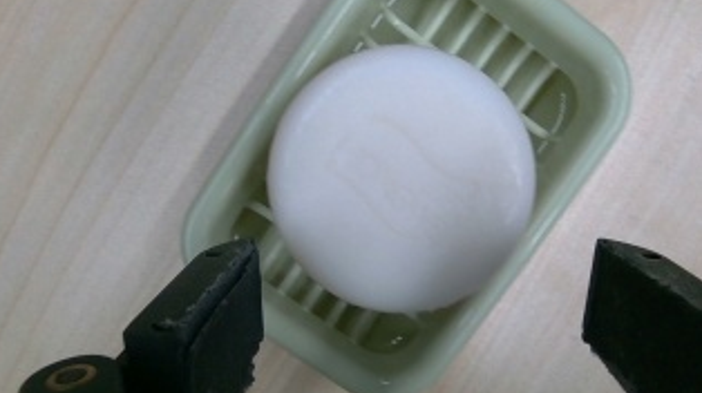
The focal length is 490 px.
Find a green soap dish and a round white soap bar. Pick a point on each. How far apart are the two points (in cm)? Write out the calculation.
Green soap dish: pixel (591, 77), depth: about 13.4 cm
Round white soap bar: pixel (401, 177), depth: about 11.4 cm
Gap in the image plane: about 6.1 cm
Depth gap = 13.4 - 11.4 = 2.0 cm
Distance = sqrt(gap in the image plane^2 + depth gap^2) = sqrt(6.1^2 + 2.0^2) = 6.4 cm
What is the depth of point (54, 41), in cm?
15.4
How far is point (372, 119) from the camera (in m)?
0.113
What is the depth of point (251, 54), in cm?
15.6
